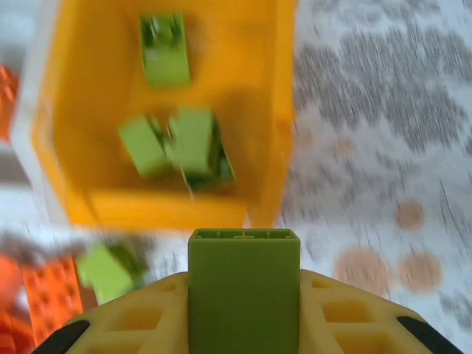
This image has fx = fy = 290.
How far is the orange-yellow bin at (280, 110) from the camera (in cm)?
13.7
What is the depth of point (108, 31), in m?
0.174
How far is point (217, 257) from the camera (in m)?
0.077
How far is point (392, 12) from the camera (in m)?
0.234
